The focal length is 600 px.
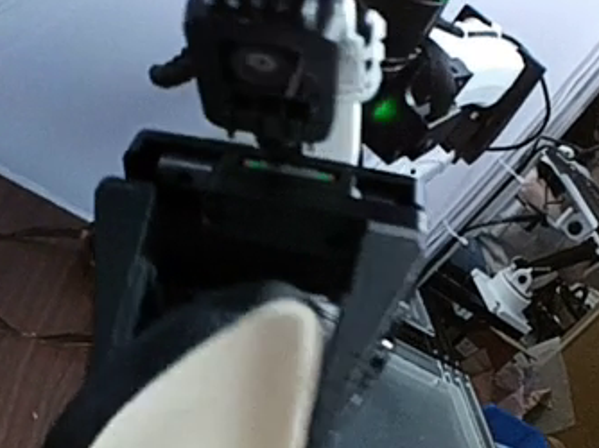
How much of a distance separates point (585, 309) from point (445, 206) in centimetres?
306.8

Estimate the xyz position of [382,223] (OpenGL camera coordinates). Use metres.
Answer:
(0.025, 0.000, -0.183)

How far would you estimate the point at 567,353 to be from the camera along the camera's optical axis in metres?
2.921

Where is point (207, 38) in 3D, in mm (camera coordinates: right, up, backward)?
(-21, 44, -137)

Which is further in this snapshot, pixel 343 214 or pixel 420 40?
pixel 420 40

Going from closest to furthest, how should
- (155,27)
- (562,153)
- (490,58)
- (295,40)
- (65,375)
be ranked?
1. (295,40)
2. (490,58)
3. (65,375)
4. (155,27)
5. (562,153)

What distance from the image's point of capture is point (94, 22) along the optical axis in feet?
2.056

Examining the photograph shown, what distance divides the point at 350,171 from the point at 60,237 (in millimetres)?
515

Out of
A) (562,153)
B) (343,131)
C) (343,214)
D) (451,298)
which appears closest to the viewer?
(343,214)

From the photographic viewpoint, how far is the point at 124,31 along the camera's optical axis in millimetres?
636

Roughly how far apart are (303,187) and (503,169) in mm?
637

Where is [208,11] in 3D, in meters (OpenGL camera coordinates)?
(-0.020, 0.048, -0.130)

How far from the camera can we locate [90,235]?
0.667 m

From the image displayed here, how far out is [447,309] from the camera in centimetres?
137.6

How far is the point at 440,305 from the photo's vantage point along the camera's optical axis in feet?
4.471

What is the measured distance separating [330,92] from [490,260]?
4.572 ft

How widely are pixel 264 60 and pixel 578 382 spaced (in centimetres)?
312.3

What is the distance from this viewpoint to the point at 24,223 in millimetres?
606

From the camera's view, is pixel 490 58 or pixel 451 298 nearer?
pixel 490 58

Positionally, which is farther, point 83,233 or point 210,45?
point 83,233

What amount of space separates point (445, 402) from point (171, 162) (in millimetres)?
829

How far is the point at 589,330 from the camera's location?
2.857 metres

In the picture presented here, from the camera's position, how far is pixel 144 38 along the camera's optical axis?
2.113 feet
